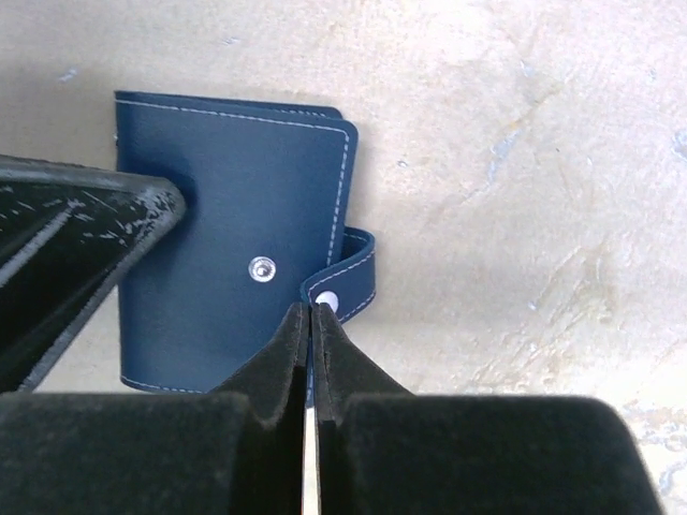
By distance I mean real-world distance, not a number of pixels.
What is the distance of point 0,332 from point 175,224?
6.3 centimetres

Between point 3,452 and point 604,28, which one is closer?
point 3,452

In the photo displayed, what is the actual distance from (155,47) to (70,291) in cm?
8.4

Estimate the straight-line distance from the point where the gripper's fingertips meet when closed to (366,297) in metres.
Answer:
0.033

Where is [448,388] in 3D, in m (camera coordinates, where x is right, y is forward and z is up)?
(0.044, 0.200, -0.056)

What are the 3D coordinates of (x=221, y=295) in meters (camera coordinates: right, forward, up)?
(-0.044, 0.164, -0.014)

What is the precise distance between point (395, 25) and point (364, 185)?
0.176ft

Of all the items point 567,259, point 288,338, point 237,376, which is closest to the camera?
point 237,376

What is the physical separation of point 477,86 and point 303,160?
66 mm

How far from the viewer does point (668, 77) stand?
0.563 feet

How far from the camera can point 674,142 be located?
0.587 feet

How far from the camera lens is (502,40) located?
162mm

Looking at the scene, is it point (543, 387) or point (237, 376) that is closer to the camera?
point (237, 376)

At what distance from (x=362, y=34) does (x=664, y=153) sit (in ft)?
0.398

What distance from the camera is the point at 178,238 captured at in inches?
6.21

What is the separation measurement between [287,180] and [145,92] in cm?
5.6

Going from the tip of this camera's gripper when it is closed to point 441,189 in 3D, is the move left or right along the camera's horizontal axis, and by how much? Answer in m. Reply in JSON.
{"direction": "right", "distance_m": 0.046}

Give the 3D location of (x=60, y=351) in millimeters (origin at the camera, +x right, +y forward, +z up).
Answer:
(-74, 117, -25)

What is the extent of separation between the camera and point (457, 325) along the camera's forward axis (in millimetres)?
192

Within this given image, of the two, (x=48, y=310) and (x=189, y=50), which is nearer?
(x=48, y=310)

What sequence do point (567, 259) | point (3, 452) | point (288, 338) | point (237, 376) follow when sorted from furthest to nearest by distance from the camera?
point (567, 259), point (288, 338), point (237, 376), point (3, 452)

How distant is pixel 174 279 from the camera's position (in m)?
0.162

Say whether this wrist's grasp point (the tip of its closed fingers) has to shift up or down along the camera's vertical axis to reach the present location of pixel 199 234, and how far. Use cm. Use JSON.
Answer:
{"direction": "up", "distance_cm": 2.6}

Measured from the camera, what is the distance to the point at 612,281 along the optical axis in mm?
193

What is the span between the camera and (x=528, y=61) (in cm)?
16.5

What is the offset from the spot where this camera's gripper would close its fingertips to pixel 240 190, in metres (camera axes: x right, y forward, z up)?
(-0.024, 0.006, 0.040)

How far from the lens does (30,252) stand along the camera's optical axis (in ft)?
0.361
